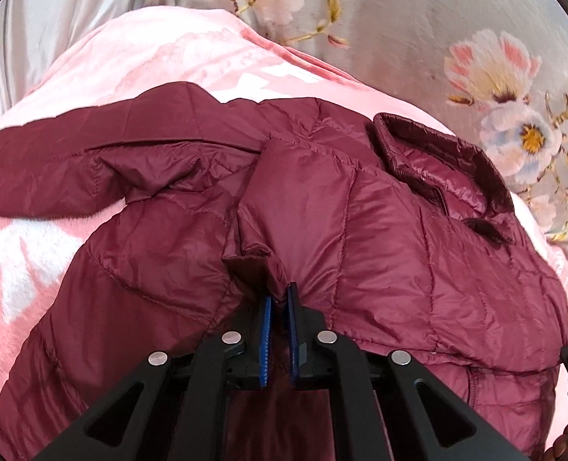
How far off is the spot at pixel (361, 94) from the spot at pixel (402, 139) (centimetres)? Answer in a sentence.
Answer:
The straight-line distance between the spot at pixel (402, 139) and the spot at pixel (361, 94) is 16.1 cm.
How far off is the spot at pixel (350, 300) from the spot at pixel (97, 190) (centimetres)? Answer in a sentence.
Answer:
The straight-line distance between the spot at pixel (97, 190) and the spot at pixel (350, 300) is 15.9 cm.
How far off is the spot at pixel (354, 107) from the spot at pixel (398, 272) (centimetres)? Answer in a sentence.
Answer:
The straight-line distance between the spot at pixel (398, 272) and the spot at pixel (354, 107) is 28.7 cm.
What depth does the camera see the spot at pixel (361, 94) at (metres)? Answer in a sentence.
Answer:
The spot at pixel (361, 94) is at a depth of 0.358 m.
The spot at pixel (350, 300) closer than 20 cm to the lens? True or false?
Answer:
true
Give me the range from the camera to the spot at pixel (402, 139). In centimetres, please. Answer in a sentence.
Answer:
The camera sees the spot at pixel (402, 139) at a depth of 25.8 cm.
